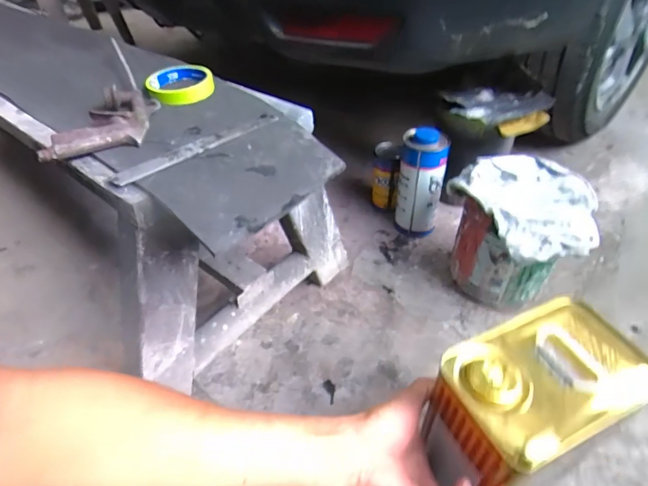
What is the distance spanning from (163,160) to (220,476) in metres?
0.312

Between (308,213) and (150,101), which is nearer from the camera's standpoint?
(150,101)

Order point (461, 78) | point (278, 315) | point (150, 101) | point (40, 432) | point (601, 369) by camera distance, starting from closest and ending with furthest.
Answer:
1. point (40, 432)
2. point (601, 369)
3. point (150, 101)
4. point (278, 315)
5. point (461, 78)

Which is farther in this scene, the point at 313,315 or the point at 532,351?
the point at 313,315

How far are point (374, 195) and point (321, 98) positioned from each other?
0.274 meters

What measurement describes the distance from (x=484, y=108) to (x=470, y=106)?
0.029m

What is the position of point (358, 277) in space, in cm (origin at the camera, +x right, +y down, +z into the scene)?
(6.4, 6.3, 78.9)

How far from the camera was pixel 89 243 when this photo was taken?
877 mm

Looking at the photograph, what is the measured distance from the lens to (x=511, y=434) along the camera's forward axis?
33.2 cm

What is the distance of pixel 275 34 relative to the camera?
2.277 feet

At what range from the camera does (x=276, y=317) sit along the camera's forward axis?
71.9 centimetres

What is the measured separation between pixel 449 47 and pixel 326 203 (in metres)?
0.304

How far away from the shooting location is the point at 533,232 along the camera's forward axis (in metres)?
0.591

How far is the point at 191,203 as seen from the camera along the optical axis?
40.4 cm

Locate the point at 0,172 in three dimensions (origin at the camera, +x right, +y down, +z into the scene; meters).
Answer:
(-0.827, -0.179, 1.086)

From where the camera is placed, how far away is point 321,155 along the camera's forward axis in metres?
0.476

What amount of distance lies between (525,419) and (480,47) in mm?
562

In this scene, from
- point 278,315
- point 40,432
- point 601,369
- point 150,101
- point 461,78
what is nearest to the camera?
point 40,432

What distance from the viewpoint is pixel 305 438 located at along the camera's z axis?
33.8 centimetres

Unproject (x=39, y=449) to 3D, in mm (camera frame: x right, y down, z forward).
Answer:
(-169, 123, 253)

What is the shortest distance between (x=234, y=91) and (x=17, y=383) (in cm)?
46.0

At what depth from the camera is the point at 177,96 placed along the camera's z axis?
56.8 centimetres
